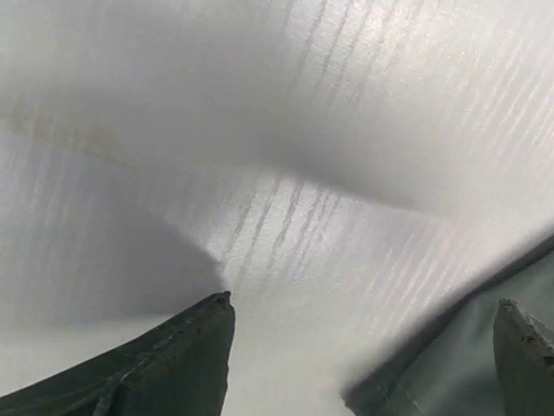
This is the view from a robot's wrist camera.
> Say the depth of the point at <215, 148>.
13.7 centimetres.
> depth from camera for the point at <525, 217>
17.3 centimetres.
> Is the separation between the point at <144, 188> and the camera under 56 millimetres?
Nope.
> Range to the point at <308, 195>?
14.9 centimetres.
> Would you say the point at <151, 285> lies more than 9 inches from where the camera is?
Nope.
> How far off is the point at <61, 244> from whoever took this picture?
13.9 centimetres.
